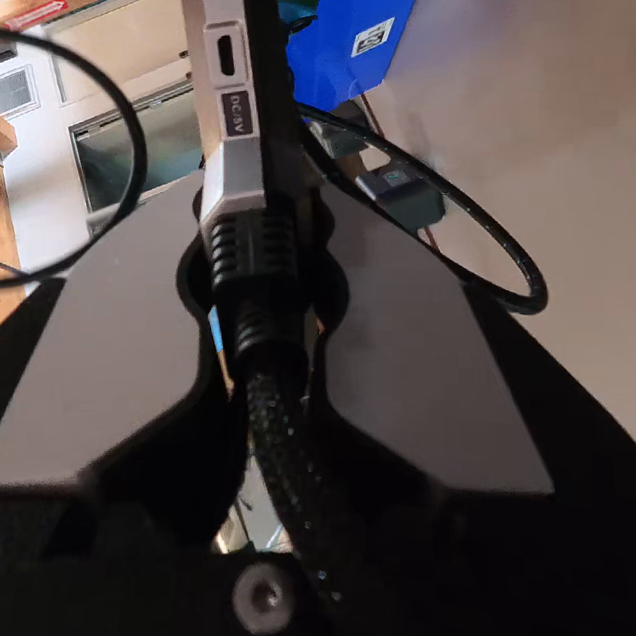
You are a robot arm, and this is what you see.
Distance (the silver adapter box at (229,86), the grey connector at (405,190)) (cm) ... 40.5
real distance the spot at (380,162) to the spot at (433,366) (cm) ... 63.1
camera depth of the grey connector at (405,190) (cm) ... 47.9
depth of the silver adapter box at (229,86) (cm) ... 9.3
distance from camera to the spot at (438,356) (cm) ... 8.4
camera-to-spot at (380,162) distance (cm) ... 67.3
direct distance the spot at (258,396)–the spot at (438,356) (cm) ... 2.8
